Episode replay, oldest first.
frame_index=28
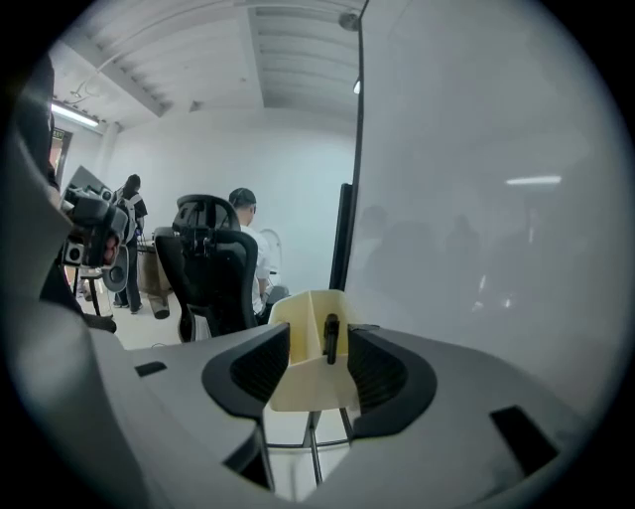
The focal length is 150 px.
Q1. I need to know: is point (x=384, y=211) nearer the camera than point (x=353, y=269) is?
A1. yes

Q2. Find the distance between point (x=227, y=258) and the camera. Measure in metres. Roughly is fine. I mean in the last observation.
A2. 0.52

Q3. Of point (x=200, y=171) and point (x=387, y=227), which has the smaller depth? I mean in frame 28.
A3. point (x=387, y=227)

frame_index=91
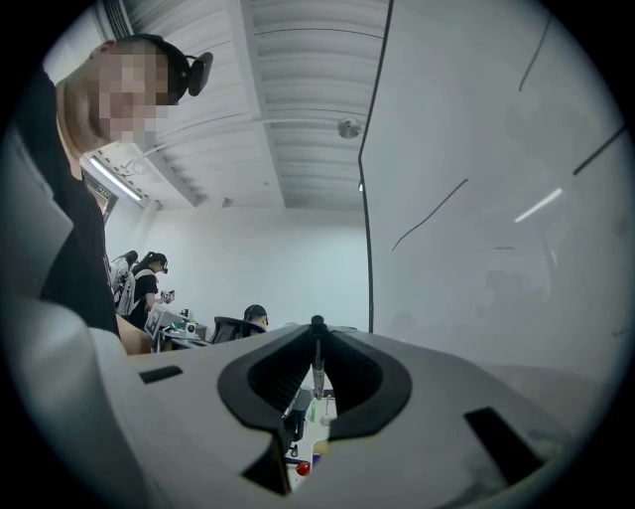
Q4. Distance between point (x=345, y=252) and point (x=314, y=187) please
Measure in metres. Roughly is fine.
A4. 1.19

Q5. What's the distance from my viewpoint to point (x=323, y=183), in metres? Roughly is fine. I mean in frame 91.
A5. 2.28

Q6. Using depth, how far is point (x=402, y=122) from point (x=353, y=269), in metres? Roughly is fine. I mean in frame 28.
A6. 0.20

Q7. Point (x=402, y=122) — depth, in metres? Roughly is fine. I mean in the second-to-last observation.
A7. 0.11

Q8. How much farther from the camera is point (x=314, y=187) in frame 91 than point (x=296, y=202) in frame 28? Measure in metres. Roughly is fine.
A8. 0.34

